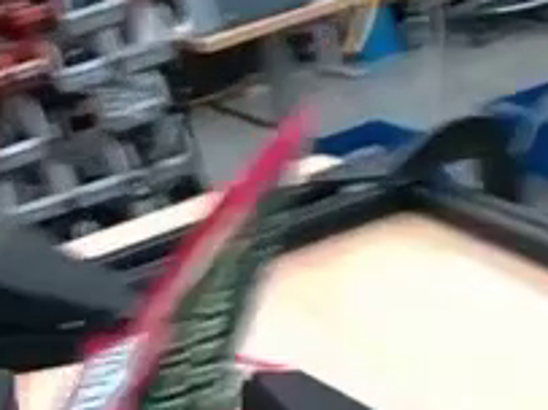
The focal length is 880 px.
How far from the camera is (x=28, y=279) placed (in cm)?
16.8

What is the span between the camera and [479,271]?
54.2 cm

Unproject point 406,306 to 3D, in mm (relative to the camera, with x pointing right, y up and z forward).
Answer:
(70, -57, 521)

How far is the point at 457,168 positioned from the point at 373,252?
10.2 centimetres

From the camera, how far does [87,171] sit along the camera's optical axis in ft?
7.246

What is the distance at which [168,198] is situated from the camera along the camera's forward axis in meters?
2.237

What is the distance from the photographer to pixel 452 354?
1.521 feet

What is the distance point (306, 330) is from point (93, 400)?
1.250 ft

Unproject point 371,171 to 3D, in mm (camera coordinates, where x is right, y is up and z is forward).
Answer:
(65, 24, 672)

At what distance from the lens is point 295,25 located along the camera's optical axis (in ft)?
7.279

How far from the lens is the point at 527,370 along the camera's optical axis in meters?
0.437

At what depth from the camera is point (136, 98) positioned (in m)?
2.119

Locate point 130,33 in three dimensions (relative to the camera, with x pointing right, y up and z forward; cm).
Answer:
(-34.7, 41.4, 209.3)

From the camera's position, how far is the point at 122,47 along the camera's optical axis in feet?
6.791
